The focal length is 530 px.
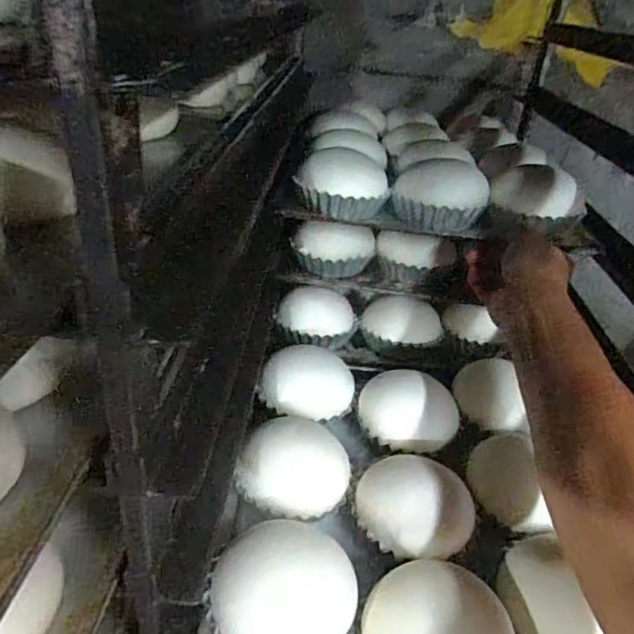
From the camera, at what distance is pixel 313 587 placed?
1.143 feet

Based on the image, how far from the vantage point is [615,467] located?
290 millimetres

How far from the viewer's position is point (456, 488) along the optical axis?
405 mm

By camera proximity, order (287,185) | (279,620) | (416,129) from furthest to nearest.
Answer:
(416,129) > (287,185) > (279,620)

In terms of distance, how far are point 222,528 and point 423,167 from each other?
1.295 ft

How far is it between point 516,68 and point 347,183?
466mm

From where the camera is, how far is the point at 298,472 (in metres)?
0.410

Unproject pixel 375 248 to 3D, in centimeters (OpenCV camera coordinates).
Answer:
(6.7, -7.8, 59.9)

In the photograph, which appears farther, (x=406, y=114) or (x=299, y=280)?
(x=406, y=114)

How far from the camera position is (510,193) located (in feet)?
1.711

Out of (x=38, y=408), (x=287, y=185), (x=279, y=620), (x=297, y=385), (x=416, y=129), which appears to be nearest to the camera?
(x=38, y=408)

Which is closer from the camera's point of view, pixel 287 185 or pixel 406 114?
pixel 287 185

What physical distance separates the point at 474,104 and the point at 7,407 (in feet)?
2.698

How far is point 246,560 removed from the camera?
0.353 metres

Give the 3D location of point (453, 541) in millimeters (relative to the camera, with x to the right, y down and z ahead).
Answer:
(100, 165, 387)

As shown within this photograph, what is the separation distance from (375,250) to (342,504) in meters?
0.292

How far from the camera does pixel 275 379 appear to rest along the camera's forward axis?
495 mm

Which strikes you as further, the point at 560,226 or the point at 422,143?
the point at 422,143

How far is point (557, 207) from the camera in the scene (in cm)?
50.5

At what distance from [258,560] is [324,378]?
19.1 centimetres

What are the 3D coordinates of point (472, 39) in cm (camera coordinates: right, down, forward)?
(23.9, -42.5, 80.4)

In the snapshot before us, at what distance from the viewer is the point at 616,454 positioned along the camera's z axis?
0.967 ft

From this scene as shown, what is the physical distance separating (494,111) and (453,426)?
579 mm
